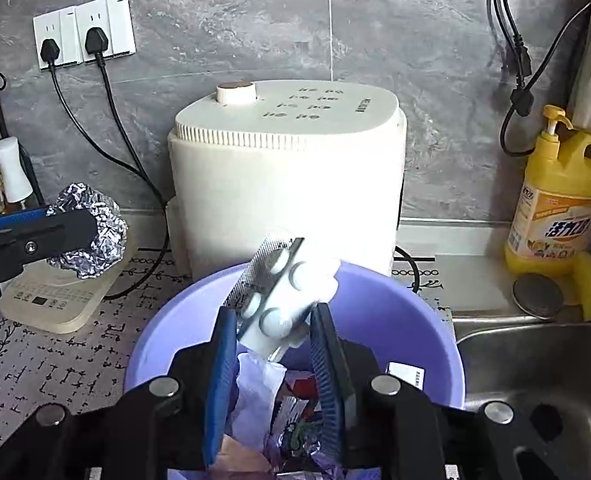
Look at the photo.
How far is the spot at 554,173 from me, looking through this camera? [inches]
Around 15.4 inches.
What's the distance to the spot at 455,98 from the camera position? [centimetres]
I'd say 43.1 centimetres.
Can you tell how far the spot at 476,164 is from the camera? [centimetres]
The spot at 476,164 sits about 47.7 centimetres away.
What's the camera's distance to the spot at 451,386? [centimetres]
I'd estimate 18.6 centimetres.
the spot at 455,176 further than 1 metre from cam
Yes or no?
no
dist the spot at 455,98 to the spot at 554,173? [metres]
0.162 metres or so.
